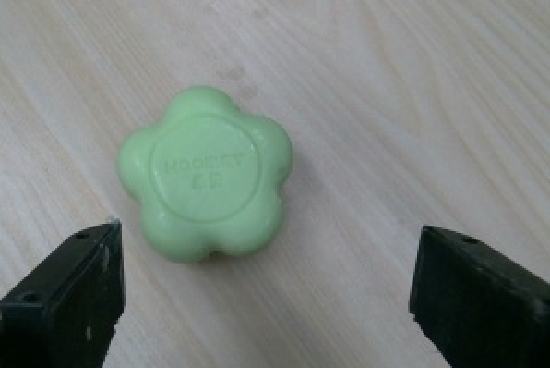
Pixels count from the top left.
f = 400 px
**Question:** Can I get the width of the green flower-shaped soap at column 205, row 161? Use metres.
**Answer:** 0.060m

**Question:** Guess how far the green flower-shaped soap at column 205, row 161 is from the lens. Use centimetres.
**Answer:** 13.9cm

